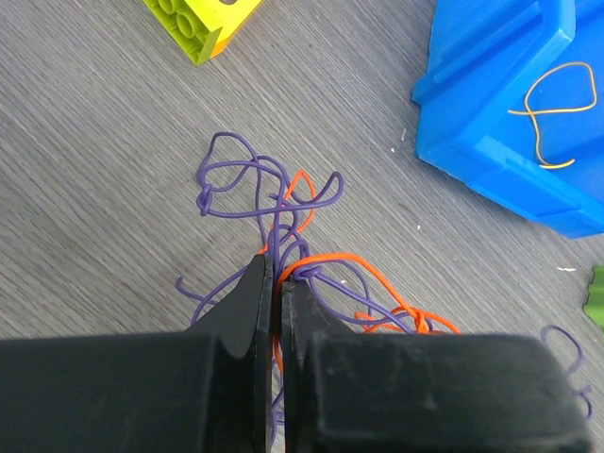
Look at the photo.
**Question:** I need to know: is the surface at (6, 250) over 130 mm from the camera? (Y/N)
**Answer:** Y

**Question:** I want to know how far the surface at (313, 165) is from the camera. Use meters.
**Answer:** 0.251 m or so.

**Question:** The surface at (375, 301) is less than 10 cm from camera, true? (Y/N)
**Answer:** N

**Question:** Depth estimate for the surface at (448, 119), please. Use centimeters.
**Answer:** I'd say 25.1 cm.

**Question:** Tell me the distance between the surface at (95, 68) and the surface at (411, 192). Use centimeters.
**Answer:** Estimated: 20.5 cm.

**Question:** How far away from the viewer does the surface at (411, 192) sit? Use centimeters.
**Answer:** About 28.4 cm.

